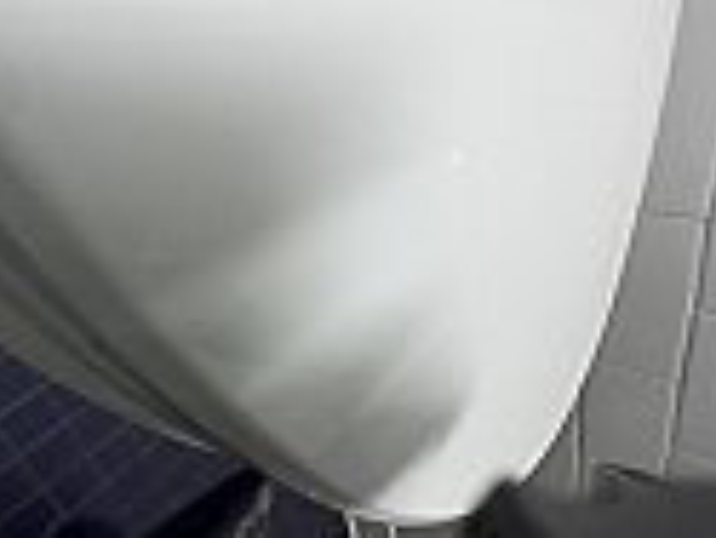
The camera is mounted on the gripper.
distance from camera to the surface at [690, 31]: 0.34m.
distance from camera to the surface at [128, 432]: 0.59m.
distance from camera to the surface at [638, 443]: 0.52m.
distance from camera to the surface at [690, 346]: 0.44m.
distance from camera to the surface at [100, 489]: 0.57m.
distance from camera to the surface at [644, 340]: 0.46m.
